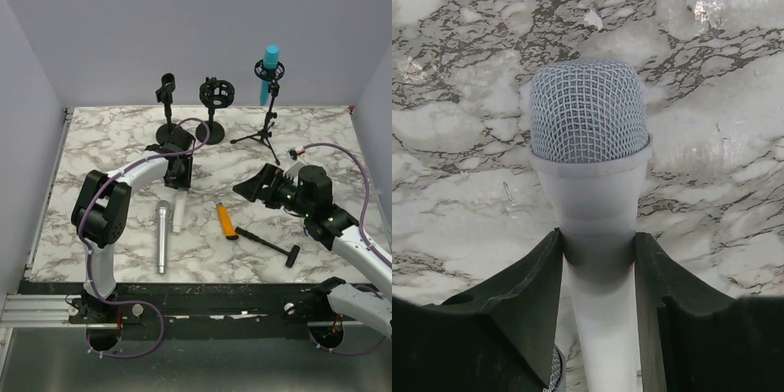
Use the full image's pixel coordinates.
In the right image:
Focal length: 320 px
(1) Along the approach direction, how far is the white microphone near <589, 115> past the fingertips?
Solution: Approx. 0.7cm.
